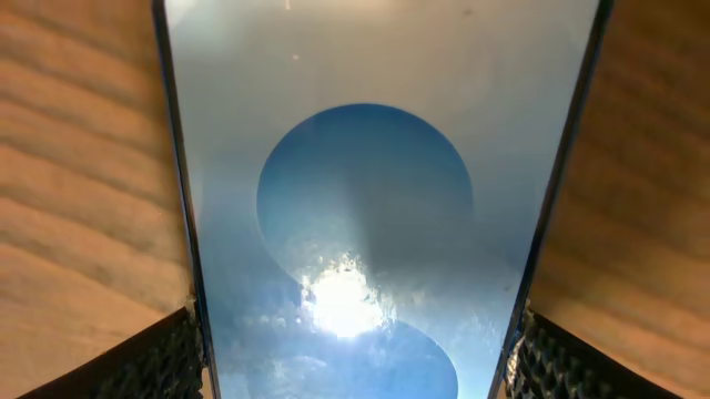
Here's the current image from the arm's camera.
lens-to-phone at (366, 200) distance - 7 centimetres
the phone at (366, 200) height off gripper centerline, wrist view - Up: 4 centimetres
